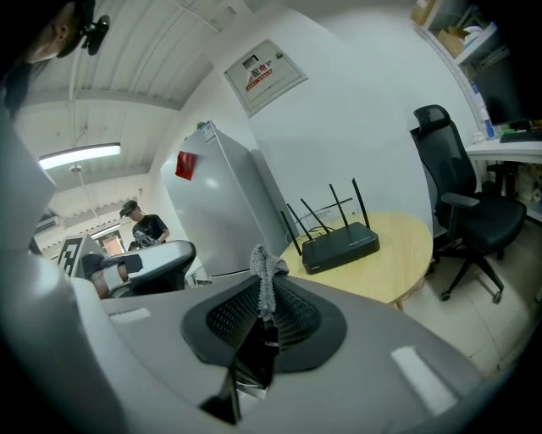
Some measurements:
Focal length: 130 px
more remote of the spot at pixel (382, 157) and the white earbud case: White earbud case not found.
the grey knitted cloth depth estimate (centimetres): 10.1
